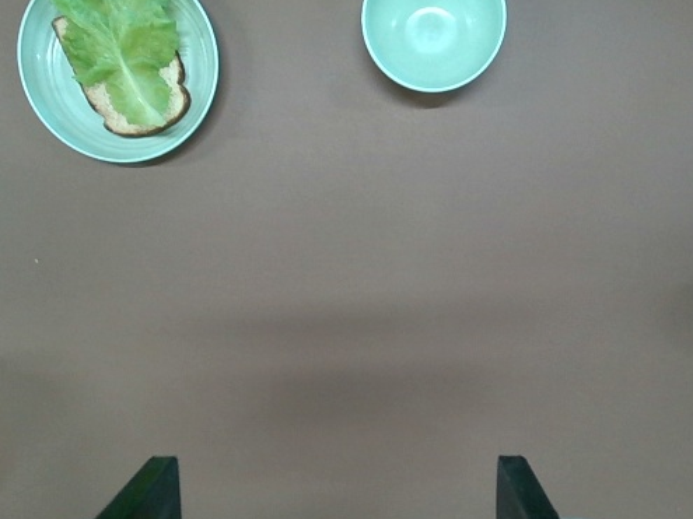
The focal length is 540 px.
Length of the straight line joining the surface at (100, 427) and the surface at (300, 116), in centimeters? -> 41.8 centimeters.
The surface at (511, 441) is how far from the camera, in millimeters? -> 607 millimeters.
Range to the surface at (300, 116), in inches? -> 22.6 inches.
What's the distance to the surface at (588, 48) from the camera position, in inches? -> 21.6 inches.
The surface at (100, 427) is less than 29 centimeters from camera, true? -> Nope.
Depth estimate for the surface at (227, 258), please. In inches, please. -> 23.5 inches.
